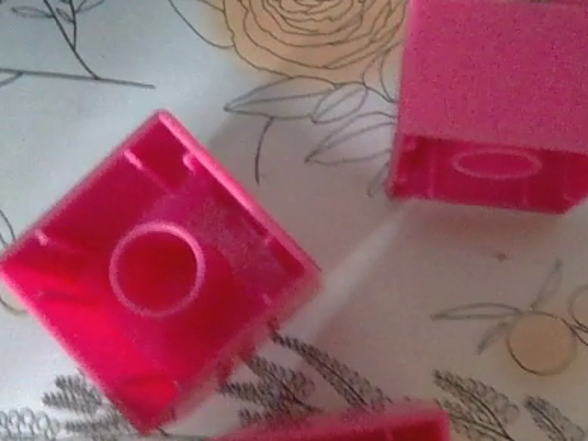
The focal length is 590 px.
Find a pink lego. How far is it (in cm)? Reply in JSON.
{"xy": [159, 274], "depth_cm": 8.3}
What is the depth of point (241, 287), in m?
0.081
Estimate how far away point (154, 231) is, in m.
0.080
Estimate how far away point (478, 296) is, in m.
0.101
